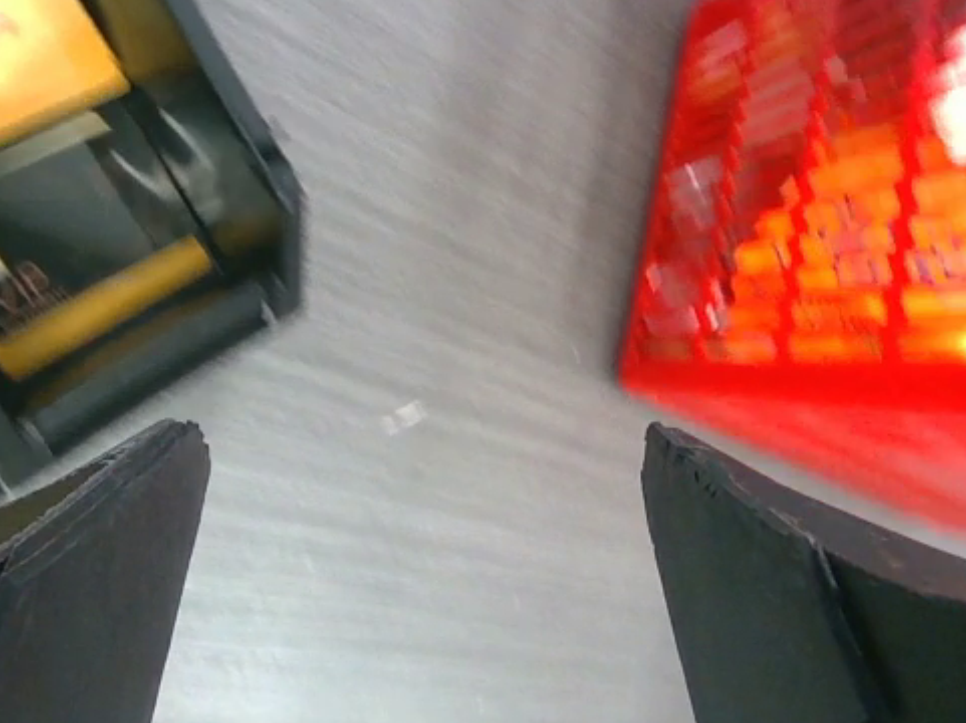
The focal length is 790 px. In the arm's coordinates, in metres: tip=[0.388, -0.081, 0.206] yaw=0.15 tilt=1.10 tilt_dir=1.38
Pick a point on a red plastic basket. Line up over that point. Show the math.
Red plastic basket: pixel (860, 268)
Spot straight below the gripper: (158, 440)
Gap right in the image ≈ 0.235 m
Gap up in the image ≈ 0.069 m
Image right, in the arm's axes = (cos(yaw), sin(yaw)) = (cos(0.15), sin(0.15)) = (0.989, 0.149)
Image up, in the arm's axes = (-sin(yaw), cos(yaw)) = (-0.149, 0.989)
Move = gap right · image right + gap up · image up = 0.235 · (0.989, 0.149) + 0.069 · (-0.149, 0.989) = (0.222, 0.103) m
Target = tip + move = (0.388, -0.081) + (0.222, 0.103) = (0.610, 0.022) m
Length of the move = √(0.222² + 0.103²) = 0.245 m
Already lined up (within 0.02 m)? 0.245 ≥ 0.02, so no
